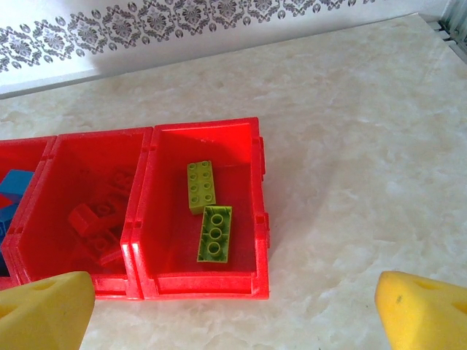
If the camera pans right, will the red tray at pixel <155, 265> drift toward the middle of the frame?
No

Would nudging the camera rightward bring the red tray at pixel <155, 265> closer to the middle of the view?
No

